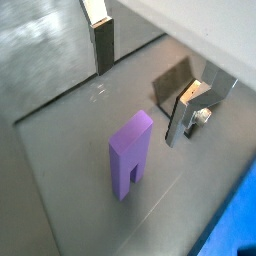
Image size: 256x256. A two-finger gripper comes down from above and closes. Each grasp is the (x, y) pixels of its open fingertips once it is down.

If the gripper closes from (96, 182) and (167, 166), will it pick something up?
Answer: No

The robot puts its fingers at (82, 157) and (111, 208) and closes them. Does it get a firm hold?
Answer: No

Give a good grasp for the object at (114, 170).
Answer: [[112, 131], [148, 175]]

